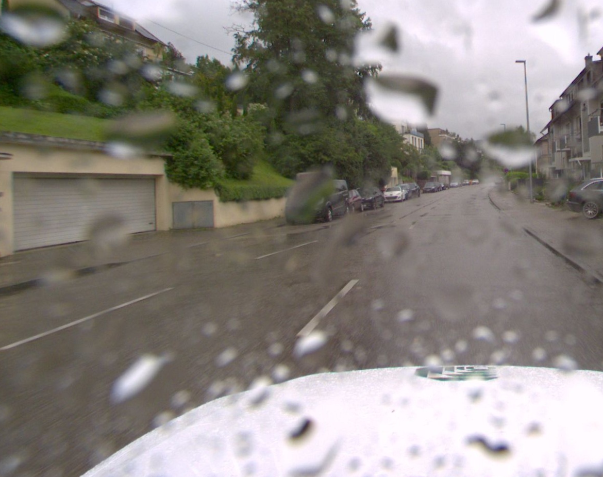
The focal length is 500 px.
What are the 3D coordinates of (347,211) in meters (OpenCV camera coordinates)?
(2.45, -1.33, 26.27)

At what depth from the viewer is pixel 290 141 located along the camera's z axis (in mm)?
34601

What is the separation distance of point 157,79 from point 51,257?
30836 millimetres

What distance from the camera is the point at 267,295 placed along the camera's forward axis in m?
7.89

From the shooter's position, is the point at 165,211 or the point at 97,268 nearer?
the point at 97,268

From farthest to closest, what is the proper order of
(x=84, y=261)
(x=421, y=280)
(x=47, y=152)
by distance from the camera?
(x=47, y=152), (x=84, y=261), (x=421, y=280)

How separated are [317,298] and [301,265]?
3.24m

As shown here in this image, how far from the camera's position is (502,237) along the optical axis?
13.3 m

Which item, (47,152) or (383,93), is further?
(383,93)

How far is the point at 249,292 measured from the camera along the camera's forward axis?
8268 mm

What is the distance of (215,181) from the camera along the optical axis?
21993 mm

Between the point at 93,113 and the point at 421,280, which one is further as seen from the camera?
the point at 93,113

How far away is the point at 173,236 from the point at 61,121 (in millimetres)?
11328

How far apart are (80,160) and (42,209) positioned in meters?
1.80

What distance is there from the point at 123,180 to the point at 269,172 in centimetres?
1623

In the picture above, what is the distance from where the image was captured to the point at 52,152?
17.0 metres

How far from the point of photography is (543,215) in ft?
65.8

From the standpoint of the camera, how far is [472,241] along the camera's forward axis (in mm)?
13150

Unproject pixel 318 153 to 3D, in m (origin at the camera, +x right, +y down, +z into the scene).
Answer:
(1.28, -5.60, 34.51)

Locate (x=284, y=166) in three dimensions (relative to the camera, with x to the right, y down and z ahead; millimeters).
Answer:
(-911, -4753, 34848)

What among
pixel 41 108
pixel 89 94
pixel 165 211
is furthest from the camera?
pixel 89 94

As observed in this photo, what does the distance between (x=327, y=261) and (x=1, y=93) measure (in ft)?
92.5

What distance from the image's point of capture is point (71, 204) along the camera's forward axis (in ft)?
60.0
